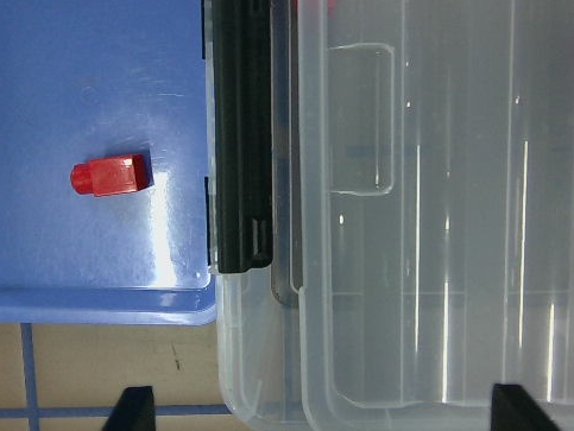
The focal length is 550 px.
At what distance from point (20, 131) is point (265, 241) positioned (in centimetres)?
28.4

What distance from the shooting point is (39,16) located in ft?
1.519

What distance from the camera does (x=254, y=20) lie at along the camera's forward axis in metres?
0.304

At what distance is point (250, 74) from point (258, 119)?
26 mm

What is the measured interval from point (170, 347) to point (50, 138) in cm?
21.6

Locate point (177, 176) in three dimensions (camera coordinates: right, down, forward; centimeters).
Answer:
(-9.7, -3.5, 48.5)

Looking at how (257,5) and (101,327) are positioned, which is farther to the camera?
(101,327)

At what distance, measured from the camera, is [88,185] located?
1.506 ft

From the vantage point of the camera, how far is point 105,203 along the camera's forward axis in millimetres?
489

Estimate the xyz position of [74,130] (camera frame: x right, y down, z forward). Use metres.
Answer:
(-0.187, -0.075, 0.479)

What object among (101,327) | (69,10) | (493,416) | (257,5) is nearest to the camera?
(493,416)

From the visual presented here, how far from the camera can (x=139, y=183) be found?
46.4cm

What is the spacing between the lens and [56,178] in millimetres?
485

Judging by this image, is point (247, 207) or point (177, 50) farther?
point (177, 50)

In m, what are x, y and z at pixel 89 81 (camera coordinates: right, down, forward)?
(-0.171, -0.117, 0.472)

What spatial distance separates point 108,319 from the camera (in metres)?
0.480

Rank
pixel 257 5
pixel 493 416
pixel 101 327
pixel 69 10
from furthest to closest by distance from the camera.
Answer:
pixel 101 327 > pixel 69 10 > pixel 257 5 > pixel 493 416

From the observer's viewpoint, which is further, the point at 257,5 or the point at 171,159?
the point at 171,159

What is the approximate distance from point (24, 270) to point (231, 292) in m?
0.267

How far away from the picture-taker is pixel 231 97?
304 millimetres

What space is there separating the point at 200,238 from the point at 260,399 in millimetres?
182

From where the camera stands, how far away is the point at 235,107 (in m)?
0.306

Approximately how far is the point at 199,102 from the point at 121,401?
369 millimetres
